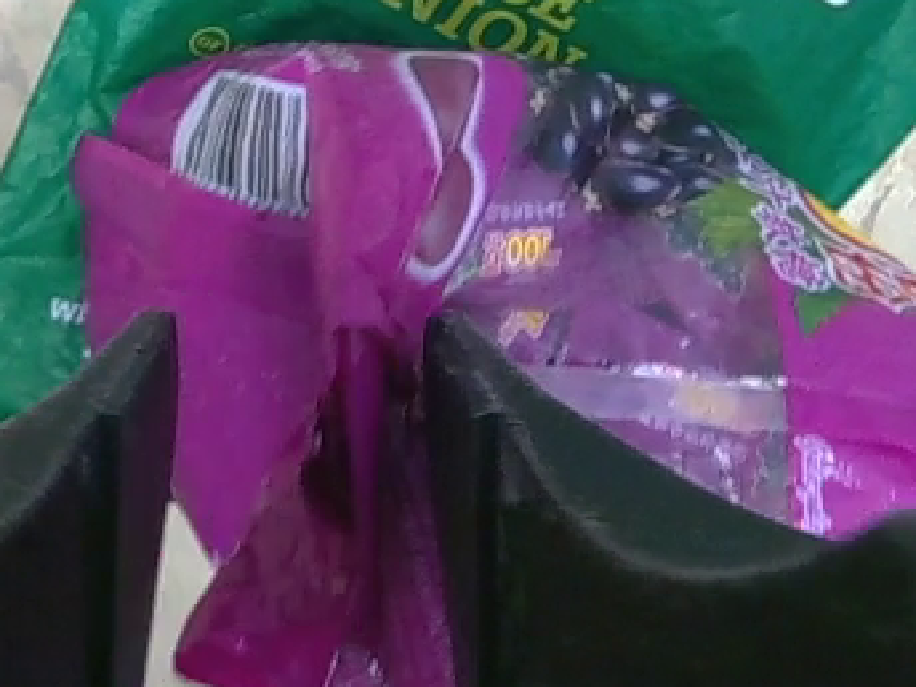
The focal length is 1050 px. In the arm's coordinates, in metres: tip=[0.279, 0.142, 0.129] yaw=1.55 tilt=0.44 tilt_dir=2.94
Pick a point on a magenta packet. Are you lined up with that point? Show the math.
Magenta packet: at (302, 198)
Going straight down, the gripper lands at: (302, 335)
Gap right in the image ≈ 0.001 m
Gap up in the image ≈ 0.016 m
Image right, in the arm's axes = (cos(yaw), sin(yaw)) = (cos(1.55), sin(1.55)) = (0.021, 1.000)
Image up, in the arm's axes = (-sin(yaw), cos(yaw)) = (-1.000, 0.021)
Move = gap right × image right + gap up × image up = 0.001 × (0.021, 1.000) + 0.016 × (-1.000, 0.021) = (-0.016, 0.001) m
Goal = tip + move = (0.279, 0.142) + (-0.016, 0.001) = (0.263, 0.143) m
Length of the move = √((-0.016)² + 0.001²) = 0.016 m
Lined up (within 0.02 m)? 0.016 < 0.02, so yes
